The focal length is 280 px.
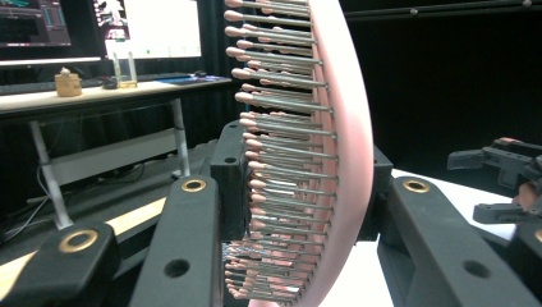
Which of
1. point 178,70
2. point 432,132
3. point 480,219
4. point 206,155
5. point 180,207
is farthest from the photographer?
point 206,155

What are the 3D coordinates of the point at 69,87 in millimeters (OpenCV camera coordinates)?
(-773, -254, 1056)

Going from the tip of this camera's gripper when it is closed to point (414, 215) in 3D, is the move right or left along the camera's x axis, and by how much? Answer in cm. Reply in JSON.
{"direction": "right", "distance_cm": 2.5}

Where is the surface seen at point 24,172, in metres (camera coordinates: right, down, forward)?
(-1.410, 0.105, 1.577)

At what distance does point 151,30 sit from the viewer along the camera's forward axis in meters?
1.590

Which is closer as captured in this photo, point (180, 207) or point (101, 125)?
point (180, 207)

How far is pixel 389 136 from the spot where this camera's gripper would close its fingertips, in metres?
1.249

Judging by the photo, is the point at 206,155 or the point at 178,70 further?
the point at 206,155

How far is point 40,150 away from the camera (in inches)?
51.79

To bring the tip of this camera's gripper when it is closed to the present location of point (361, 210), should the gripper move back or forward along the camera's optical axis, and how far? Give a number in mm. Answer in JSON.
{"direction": "back", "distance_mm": 36}

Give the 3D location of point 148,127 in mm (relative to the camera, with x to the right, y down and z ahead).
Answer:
(-903, -195, 2049)

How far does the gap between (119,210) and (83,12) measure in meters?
1.075

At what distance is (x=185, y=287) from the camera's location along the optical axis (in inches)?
1.90

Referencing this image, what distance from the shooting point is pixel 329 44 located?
0.236 ft

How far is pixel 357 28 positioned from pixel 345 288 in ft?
3.880

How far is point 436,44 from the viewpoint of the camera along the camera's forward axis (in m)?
1.047

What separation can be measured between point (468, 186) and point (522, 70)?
442mm

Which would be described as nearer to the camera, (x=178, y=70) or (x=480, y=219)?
(x=480, y=219)

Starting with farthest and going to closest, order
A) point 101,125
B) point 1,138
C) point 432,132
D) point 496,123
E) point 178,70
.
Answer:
point 178,70
point 101,125
point 1,138
point 432,132
point 496,123

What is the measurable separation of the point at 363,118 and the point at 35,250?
1.816 meters

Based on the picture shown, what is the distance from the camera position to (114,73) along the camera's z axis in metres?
1.579

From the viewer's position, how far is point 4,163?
1494 millimetres

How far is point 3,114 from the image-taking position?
80.6 centimetres

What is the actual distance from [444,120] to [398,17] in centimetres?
45.1

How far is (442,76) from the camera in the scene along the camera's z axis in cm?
105.6

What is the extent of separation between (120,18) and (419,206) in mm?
1781

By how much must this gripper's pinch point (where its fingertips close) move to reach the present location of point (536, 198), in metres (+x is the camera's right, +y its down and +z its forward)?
(0.274, 0.046, 0.183)
